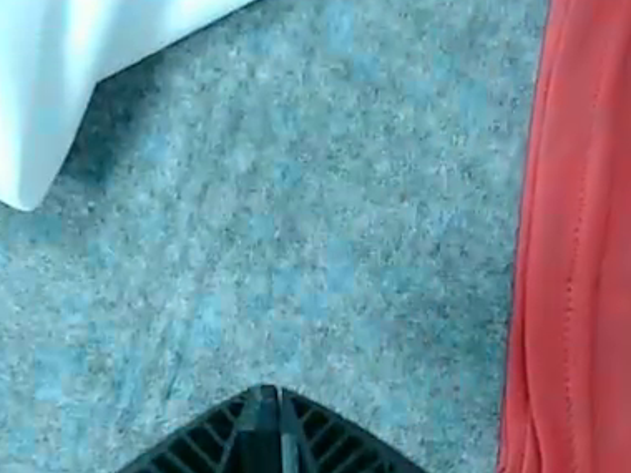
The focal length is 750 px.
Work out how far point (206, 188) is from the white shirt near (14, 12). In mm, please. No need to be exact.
58
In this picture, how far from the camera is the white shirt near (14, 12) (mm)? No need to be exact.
151
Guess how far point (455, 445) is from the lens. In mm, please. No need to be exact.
185
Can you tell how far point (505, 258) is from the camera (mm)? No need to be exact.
183
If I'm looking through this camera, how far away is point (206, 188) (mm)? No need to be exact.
187
